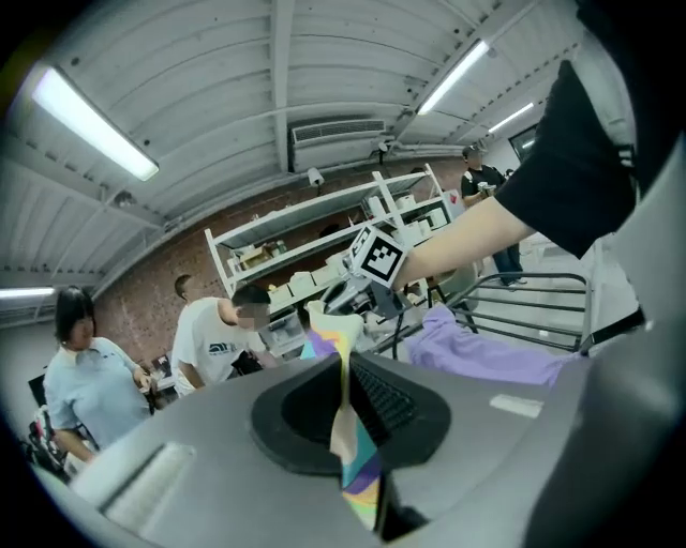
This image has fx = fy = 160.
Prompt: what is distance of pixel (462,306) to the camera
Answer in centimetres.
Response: 88.7 centimetres

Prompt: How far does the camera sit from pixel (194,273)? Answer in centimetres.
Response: 176.4 centimetres

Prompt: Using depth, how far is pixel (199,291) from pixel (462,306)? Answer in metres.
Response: 2.838 metres

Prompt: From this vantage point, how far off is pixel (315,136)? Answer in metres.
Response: 1.496 metres

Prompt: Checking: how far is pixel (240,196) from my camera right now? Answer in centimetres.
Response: 184.8 centimetres

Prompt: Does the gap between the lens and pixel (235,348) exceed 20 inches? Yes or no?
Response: Yes

